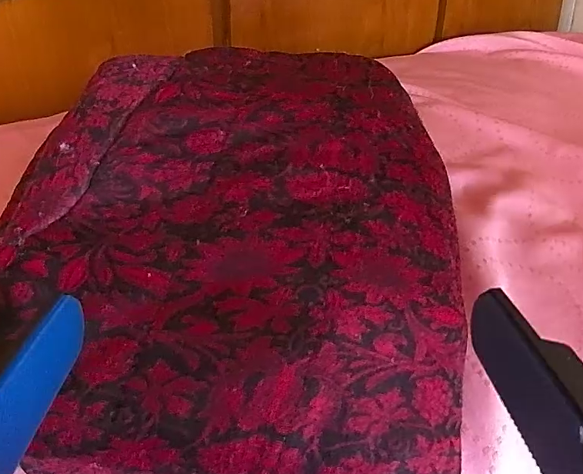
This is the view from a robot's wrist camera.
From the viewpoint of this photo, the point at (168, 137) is 20.9 centimeters away.
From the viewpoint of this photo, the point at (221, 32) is 69.1 centimeters away.
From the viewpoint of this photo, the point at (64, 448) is 13.0 centimeters away.
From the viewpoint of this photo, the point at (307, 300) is 16.1 centimeters away.
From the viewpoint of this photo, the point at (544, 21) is 97.9 centimeters away.
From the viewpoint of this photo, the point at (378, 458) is 14.5 centimeters away.
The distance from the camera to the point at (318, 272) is 16.9 centimeters.
